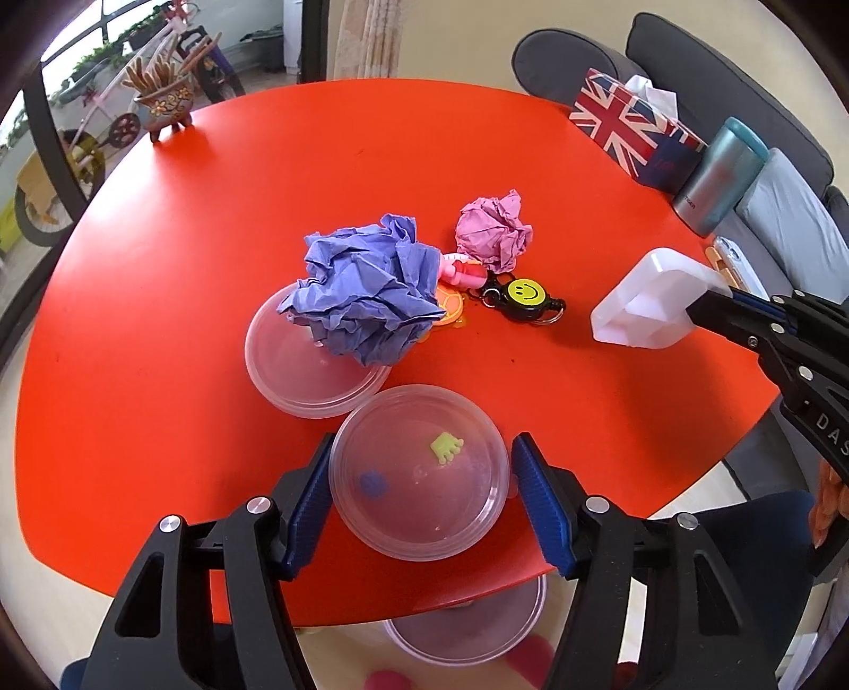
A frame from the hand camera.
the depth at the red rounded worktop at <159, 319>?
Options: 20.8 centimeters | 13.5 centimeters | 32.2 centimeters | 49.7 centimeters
13.5 centimeters
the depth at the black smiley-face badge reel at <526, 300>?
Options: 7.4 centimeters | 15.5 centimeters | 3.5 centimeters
15.5 centimeters
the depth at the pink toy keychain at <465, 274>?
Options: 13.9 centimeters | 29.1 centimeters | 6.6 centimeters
13.9 centimeters
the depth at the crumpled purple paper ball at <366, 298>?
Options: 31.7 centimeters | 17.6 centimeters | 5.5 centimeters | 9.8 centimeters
9.8 centimeters
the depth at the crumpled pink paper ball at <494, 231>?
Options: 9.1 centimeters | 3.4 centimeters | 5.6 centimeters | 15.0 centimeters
15.0 centimeters
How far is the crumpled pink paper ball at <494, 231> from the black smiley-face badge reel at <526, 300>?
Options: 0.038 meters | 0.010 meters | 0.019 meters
0.038 meters
